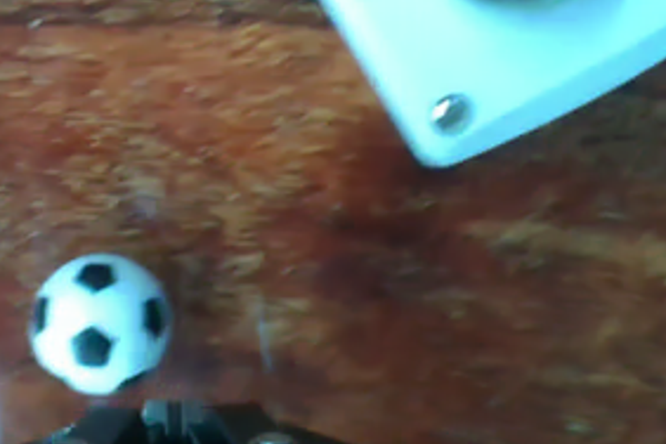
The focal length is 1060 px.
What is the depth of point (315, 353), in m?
0.294
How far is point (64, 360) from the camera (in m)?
0.265
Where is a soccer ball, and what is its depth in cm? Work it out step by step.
Position in the image: (102, 320)
Edge pixels: (52, 372), (150, 274)
Apparent size = √((150 - 52)² + (372 - 274)²) = 139 px
Physical size ≈ 3.4 cm
Distance = focal length · physical size / apparent size = 1060 · 3.4 / 139 = 25.9 cm
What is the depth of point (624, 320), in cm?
28.6
